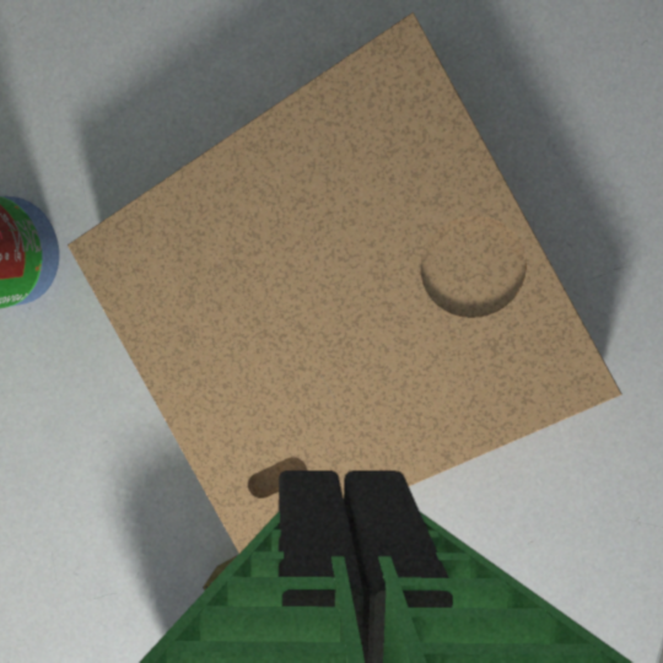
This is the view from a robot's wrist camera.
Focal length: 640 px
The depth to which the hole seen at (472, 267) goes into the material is 3 mm.
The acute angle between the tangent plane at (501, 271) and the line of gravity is 90°.
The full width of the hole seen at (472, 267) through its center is 39 mm.
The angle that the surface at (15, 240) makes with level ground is 90°.
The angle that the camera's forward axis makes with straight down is 13°.
